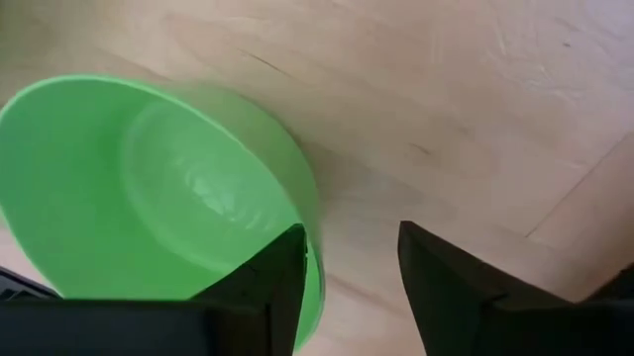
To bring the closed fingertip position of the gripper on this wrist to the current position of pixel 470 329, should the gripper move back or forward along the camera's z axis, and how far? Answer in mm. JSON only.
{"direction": "back", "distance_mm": 44}

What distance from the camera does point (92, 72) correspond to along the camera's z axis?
135mm

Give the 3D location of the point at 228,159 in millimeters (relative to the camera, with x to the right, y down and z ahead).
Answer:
(-36, -9, 131)

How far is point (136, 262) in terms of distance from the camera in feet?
0.471

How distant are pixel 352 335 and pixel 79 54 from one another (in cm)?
18.6

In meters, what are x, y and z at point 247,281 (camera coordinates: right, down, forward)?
(-0.015, 0.021, 0.066)

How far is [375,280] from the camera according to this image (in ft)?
0.496

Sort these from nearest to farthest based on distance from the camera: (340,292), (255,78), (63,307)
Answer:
(63,307) < (255,78) < (340,292)

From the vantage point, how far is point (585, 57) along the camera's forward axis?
8.7 cm

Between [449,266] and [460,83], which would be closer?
[449,266]

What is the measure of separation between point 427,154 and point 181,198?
106 millimetres

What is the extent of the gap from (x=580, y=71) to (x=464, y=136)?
34 mm

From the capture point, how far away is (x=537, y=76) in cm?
9.3

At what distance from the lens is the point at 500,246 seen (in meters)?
0.124

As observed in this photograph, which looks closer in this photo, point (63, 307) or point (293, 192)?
point (63, 307)

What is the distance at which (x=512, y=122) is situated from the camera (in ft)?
0.330

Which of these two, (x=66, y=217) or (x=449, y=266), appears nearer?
(x=449, y=266)

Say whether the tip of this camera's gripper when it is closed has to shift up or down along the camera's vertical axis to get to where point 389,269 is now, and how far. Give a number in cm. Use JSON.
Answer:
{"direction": "down", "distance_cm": 2.1}

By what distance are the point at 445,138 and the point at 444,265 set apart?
5.0 cm

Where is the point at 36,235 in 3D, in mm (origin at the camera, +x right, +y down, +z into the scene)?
(-104, 20, 118)

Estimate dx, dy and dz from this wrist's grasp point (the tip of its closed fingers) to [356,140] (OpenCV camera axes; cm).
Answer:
(0.3, -3.3, 0.9)

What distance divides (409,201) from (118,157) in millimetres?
121

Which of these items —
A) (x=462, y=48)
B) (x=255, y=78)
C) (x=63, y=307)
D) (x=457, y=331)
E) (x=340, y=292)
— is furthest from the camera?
(x=340, y=292)

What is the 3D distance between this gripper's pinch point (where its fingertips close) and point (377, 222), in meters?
0.029

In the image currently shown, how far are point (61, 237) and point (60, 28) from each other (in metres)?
0.083

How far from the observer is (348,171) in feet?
0.410

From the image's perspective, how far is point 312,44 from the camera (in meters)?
0.105
